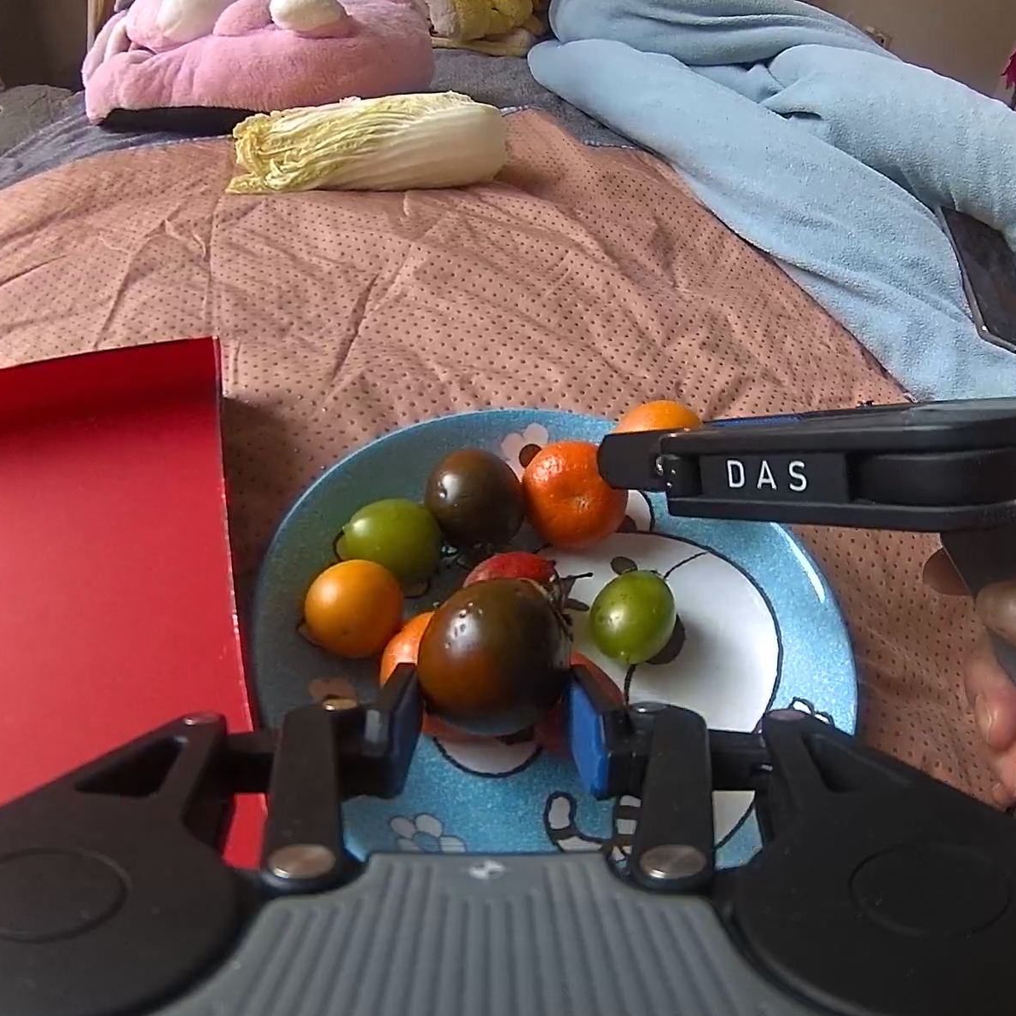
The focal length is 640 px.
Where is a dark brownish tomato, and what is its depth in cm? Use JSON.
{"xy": [496, 648], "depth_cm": 13.2}
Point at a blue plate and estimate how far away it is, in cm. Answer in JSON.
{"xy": [766, 641], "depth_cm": 22.0}
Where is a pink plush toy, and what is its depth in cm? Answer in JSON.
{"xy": [249, 55], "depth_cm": 41.0}
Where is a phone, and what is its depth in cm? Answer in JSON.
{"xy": [1002, 310], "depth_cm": 34.4}
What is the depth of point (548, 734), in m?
0.18
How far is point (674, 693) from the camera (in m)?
0.21
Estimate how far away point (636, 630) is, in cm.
20.2
